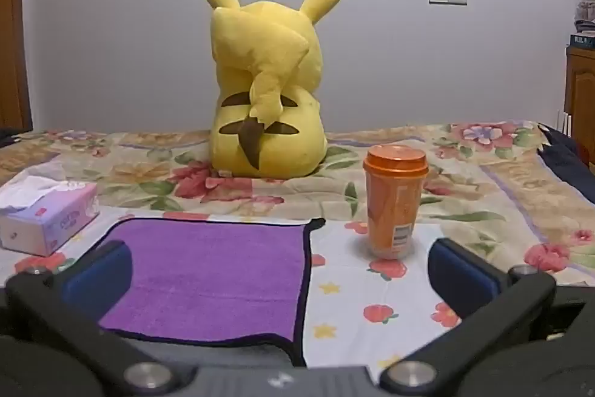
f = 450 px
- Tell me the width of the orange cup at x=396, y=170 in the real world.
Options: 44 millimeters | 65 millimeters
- 65 millimeters
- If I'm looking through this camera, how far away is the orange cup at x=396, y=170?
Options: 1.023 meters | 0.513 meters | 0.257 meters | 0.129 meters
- 0.513 meters
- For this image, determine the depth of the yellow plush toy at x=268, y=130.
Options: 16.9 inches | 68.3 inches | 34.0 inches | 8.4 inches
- 34.0 inches
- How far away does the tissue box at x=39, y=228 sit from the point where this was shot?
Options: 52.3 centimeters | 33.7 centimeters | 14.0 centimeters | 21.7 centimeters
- 52.3 centimeters
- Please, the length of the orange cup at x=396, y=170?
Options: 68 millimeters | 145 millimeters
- 145 millimeters
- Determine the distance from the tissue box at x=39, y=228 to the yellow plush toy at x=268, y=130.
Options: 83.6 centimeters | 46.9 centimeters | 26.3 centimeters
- 46.9 centimeters
